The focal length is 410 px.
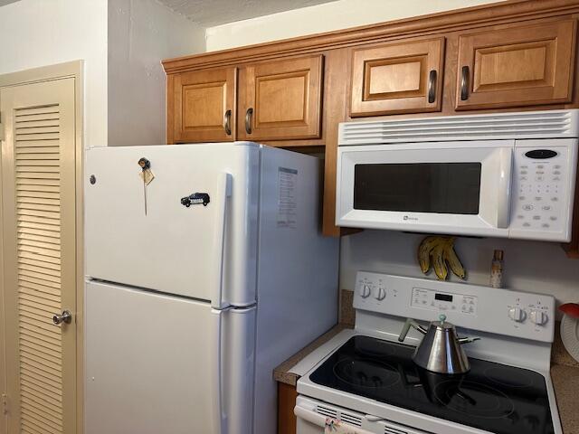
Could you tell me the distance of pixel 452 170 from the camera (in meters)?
1.37

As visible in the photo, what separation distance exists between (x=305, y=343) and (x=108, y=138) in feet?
3.91

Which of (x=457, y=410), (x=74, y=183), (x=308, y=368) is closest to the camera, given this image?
(x=457, y=410)

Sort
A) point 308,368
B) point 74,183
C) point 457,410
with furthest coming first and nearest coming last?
point 74,183 → point 308,368 → point 457,410

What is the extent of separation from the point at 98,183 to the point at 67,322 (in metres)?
0.75

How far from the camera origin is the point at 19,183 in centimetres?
198

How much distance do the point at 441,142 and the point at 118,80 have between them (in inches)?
53.0

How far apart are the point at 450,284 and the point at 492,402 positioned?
1.65ft

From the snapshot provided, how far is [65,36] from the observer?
1.80 metres

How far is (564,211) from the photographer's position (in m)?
1.22

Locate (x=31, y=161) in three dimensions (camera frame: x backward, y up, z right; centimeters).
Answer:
(-192, 26, -122)

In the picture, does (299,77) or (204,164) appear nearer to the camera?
(204,164)

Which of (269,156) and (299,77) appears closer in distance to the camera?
(269,156)

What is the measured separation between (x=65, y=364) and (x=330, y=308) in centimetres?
125

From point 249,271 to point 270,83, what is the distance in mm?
844

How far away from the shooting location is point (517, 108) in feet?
4.31

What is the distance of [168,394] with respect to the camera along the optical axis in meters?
1.40

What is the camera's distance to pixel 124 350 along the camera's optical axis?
4.91 ft

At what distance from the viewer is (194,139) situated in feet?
6.26

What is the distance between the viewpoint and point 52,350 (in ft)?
6.32

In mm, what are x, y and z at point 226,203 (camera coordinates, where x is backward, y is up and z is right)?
(-1247, 40, -193)

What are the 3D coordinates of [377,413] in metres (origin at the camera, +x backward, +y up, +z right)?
(-1.24, -0.60, 0.27)

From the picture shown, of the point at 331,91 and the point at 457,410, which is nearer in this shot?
the point at 457,410
